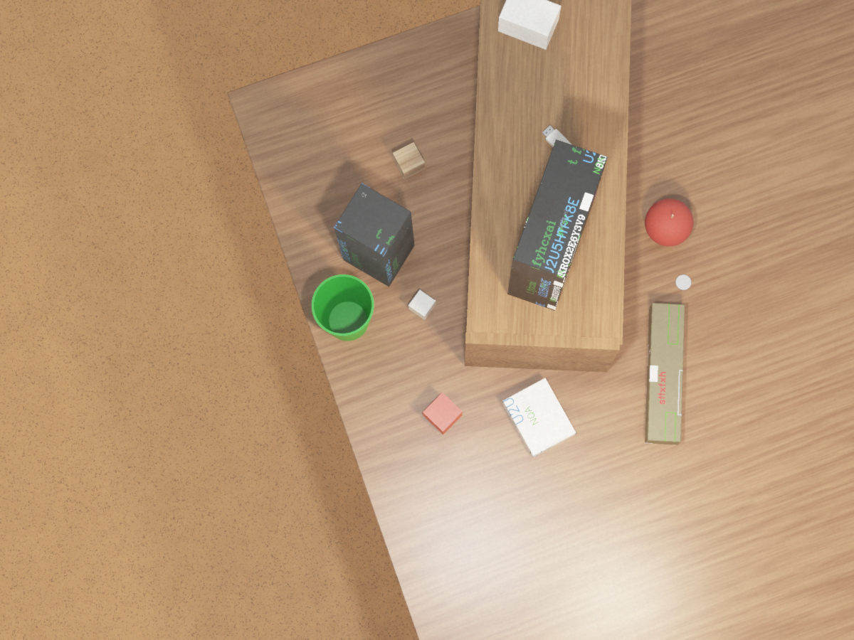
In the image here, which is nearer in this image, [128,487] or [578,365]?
[578,365]

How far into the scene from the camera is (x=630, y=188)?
2.408m

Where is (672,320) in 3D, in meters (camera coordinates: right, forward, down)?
(0.334, 2.336, 0.000)

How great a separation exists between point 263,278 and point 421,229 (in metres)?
0.922

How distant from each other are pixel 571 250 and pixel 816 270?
53.9cm

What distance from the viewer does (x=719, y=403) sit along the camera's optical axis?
2.351 m

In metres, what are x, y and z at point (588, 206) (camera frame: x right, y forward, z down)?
(0.188, 2.003, -0.133)

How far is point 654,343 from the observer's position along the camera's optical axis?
2.331m

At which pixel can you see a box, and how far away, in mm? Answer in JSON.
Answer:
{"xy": [539, 417], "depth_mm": 2322}

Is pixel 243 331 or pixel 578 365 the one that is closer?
pixel 578 365

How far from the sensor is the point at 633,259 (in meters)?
2.389

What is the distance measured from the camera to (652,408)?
2315 mm

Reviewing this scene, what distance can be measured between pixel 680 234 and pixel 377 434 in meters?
0.497

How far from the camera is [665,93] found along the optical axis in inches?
95.78

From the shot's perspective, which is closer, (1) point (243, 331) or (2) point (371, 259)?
(2) point (371, 259)

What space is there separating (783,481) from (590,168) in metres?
0.589

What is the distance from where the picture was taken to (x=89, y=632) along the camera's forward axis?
3.154m

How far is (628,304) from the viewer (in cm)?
237.8
